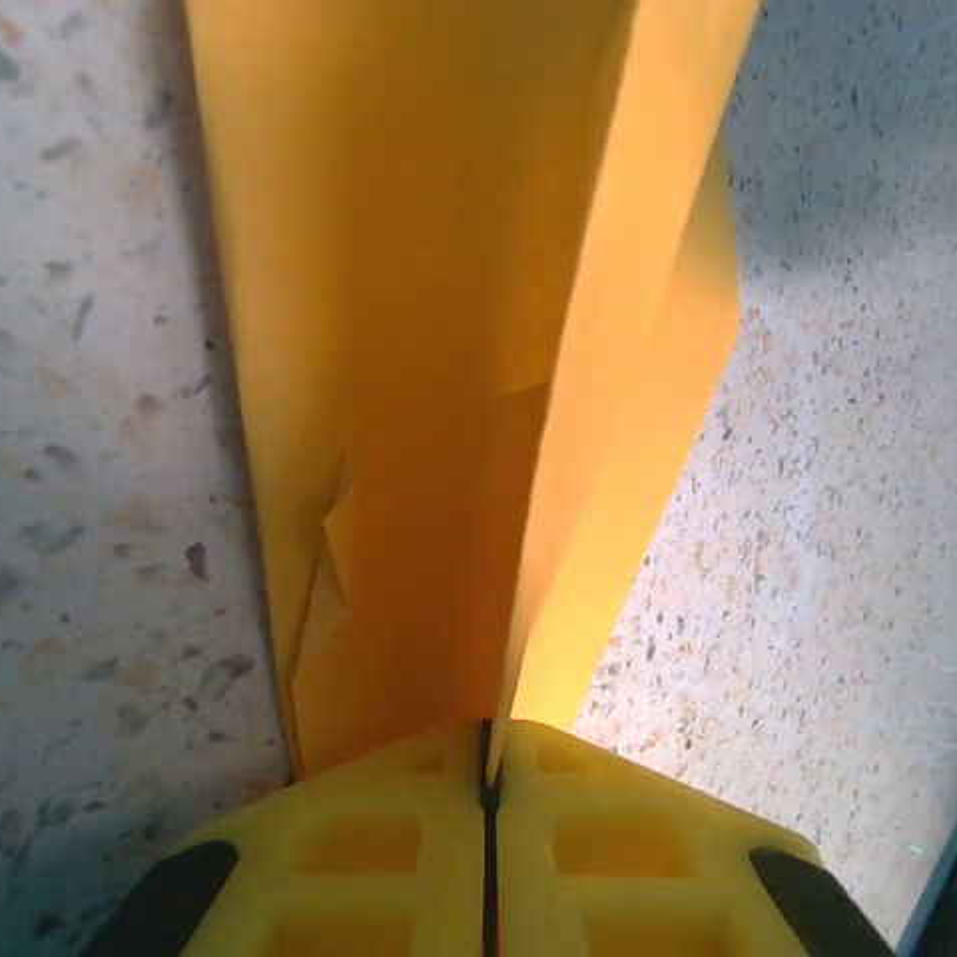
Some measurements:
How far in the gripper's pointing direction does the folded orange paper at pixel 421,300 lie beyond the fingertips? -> About 1.7cm
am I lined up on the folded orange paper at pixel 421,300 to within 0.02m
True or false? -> False
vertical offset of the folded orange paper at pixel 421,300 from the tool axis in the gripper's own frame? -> 5.2cm up
